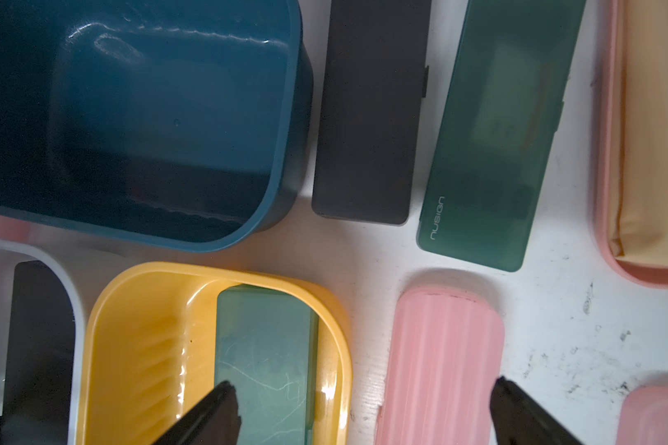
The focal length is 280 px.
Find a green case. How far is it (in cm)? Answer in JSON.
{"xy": [503, 108], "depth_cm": 17.9}
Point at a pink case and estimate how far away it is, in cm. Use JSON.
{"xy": [434, 425], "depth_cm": 19.8}
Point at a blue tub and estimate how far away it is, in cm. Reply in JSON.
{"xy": [138, 100], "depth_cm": 22.6}
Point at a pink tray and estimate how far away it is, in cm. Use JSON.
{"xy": [648, 276], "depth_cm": 18.2}
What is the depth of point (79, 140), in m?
0.232
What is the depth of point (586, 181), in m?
0.195
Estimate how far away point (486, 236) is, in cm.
18.0
